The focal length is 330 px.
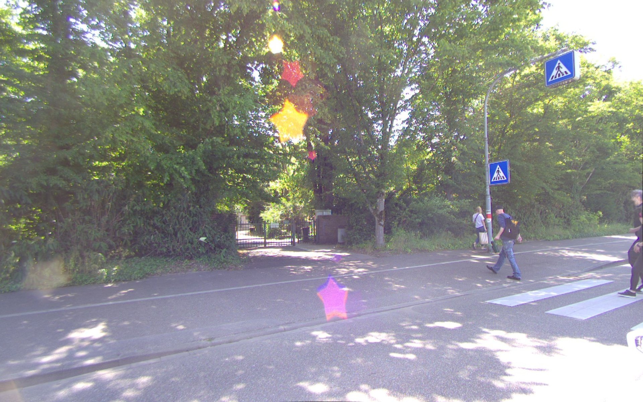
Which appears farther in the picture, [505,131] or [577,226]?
[505,131]

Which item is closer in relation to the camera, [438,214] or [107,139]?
[107,139]

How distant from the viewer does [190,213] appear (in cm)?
915

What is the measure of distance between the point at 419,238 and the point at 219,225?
7.60 metres

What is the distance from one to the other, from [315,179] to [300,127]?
1212cm

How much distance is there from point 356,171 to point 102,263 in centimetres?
890

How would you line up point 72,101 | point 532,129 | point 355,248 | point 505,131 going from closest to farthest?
point 72,101, point 355,248, point 532,129, point 505,131

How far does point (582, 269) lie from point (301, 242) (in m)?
11.9

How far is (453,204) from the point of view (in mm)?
13276

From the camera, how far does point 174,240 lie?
8950mm

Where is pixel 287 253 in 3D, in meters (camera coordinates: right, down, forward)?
(-1.29, 1.71, 11.66)

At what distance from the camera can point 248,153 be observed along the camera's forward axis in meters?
9.77

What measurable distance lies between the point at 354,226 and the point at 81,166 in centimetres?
954

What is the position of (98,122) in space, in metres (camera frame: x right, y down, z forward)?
(-5.84, -2.03, 8.56)

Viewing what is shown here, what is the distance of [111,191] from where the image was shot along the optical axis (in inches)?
340

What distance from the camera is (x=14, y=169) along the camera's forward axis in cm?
770

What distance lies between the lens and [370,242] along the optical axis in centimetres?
1309

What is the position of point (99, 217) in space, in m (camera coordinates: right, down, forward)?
(-5.70, 0.34, 8.37)

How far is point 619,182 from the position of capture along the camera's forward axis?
23.9 m

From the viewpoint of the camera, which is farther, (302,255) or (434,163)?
(434,163)

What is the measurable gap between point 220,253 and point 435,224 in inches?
352

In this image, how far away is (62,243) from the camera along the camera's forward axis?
27.2ft

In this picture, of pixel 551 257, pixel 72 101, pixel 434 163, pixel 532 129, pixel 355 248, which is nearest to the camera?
pixel 72 101
